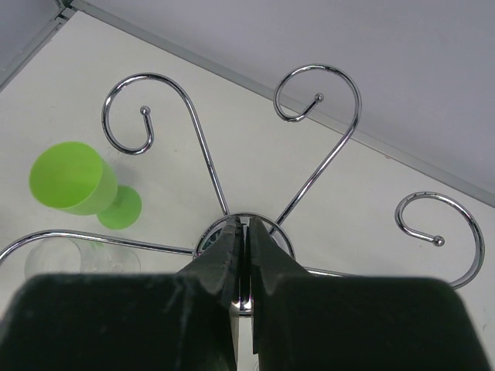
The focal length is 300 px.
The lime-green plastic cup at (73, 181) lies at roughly 39.3 cm from the camera.
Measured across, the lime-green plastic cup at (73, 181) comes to 7.6 cm.
